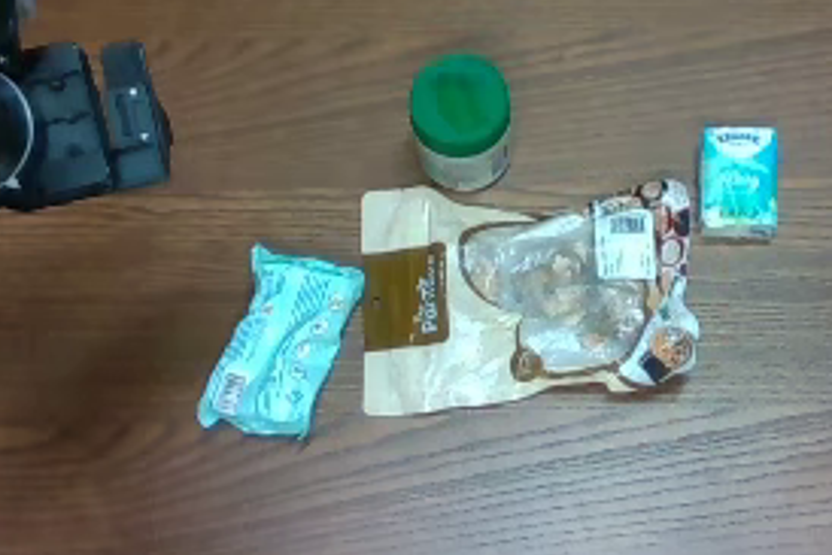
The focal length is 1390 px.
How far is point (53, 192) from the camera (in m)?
0.607
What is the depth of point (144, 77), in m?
0.638
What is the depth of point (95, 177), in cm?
60.8
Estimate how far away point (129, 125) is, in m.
0.630
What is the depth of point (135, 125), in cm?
63.0
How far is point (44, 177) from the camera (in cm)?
60.8
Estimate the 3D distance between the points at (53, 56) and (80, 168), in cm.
5.1
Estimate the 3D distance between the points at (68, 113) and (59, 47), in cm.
3.0
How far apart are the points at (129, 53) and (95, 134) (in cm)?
5.0
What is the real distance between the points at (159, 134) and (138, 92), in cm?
2.2
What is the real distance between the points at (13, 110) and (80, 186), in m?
0.053
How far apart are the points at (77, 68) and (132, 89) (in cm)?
2.8
